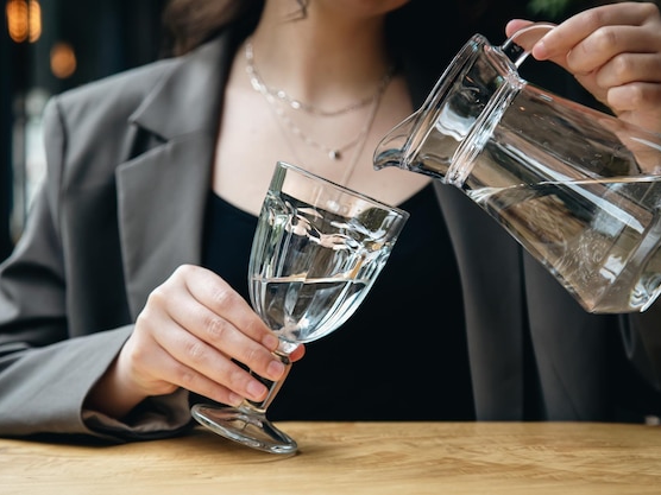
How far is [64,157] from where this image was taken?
1.37 m

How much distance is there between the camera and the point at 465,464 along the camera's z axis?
0.80m

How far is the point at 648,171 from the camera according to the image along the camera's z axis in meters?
0.74

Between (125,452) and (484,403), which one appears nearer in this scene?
(125,452)

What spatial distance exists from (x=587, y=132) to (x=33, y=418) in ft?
2.15

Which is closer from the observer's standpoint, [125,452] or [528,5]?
[125,452]

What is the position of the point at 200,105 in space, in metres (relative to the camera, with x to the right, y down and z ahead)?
(-0.21, -0.23, 1.37)

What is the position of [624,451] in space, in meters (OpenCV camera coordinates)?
(0.30, 0.21, 0.86)

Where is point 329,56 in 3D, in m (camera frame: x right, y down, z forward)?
(0.00, -0.32, 1.42)

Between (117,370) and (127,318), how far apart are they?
1.21 ft

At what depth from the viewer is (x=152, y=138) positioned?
137cm

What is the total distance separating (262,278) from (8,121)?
230cm

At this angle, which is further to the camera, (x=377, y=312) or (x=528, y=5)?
(x=528, y=5)

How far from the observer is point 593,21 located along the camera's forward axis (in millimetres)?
857

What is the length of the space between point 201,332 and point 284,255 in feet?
0.38

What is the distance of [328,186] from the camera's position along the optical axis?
0.73 m

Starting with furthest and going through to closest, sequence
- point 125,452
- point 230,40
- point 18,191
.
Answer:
point 18,191 → point 230,40 → point 125,452

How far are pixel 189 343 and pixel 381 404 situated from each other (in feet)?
1.69

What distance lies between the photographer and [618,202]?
2.35 feet

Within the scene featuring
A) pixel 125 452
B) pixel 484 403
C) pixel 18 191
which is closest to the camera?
pixel 125 452

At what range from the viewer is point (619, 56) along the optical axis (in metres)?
0.87

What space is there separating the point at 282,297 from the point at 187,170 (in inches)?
22.3

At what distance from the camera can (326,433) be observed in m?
0.94
